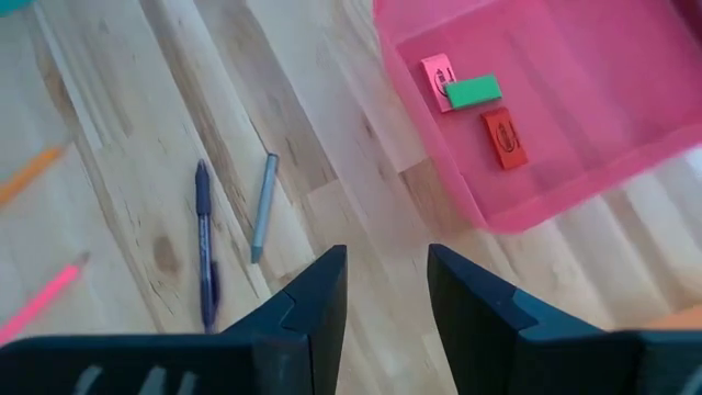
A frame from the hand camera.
- the point at x=476, y=278 further than 100 mm from cam
A: Yes
B: No
- B
- the point at x=485, y=235 further than 130 mm from cam
A: No
B: Yes
- B
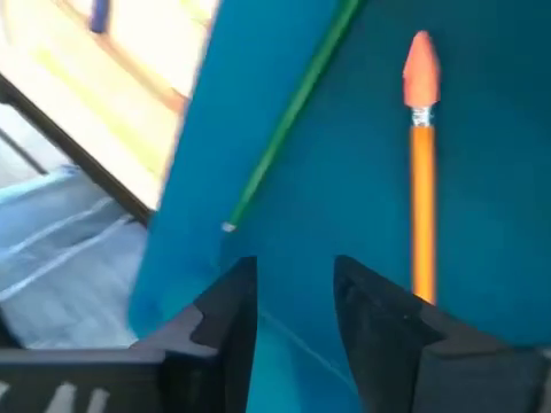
- the point at x=229, y=291 further than 50 mm from cam
A: No
B: Yes
- B
- the point at x=372, y=202 further than 300 mm from cam
A: No
B: Yes
- A
